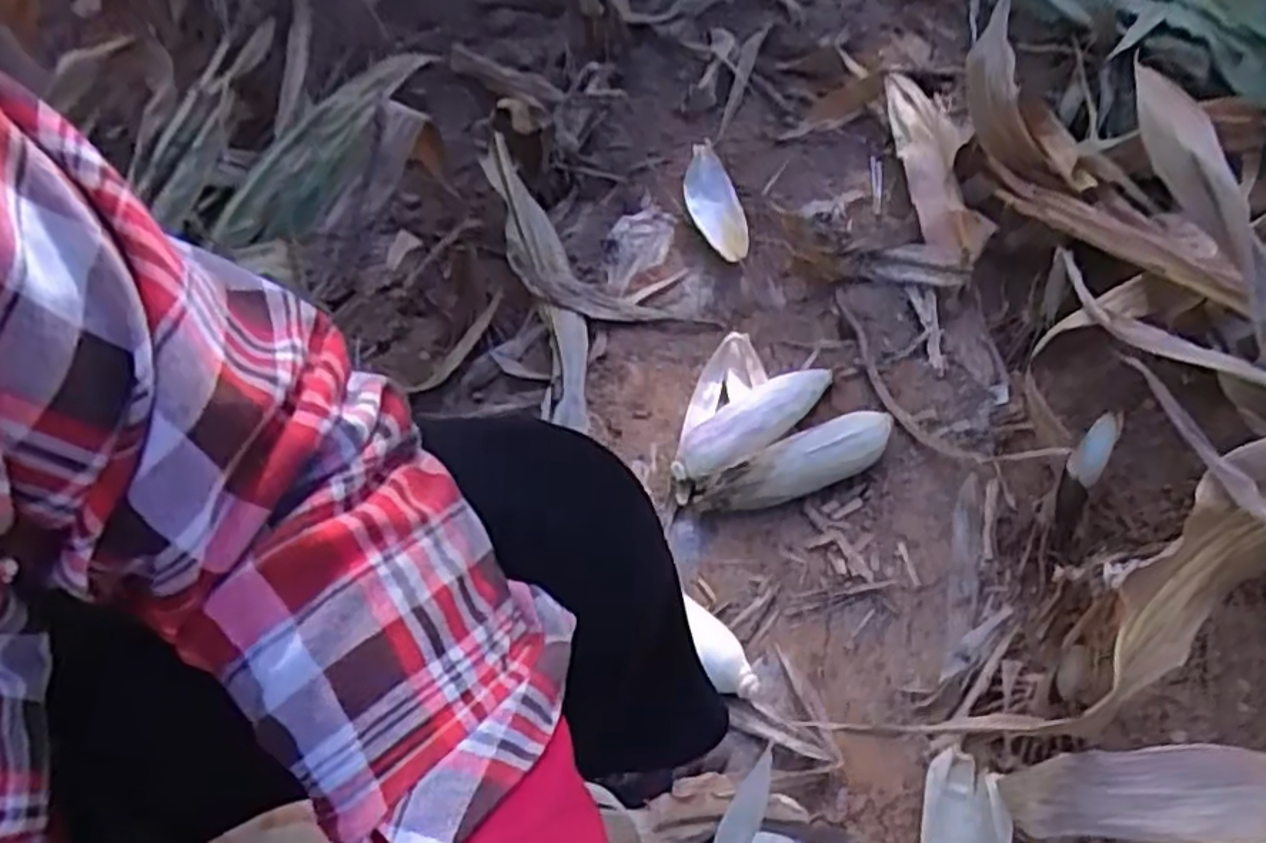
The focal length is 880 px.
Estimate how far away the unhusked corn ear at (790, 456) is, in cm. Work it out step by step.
Edge pixels: (688, 505), (892, 425)
True span ~ 22.3 cm
Span in pixels = sqrt((892 - 688)**2 + (505 - 425)**2) = 219 px
Depth = focal length * true span / span in pixels = 880 * 22.3 / 219 = 89.6 cm
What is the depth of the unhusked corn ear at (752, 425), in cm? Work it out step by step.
Edge pixels: (673, 474), (831, 372)
True span ~ 19.8 cm
Span in pixels = sqrt((831 - 673)**2 + (474 - 372)**2) = 188 px
Depth = focal length * true span / span in pixels = 880 * 19.8 / 188 = 92.7 cm
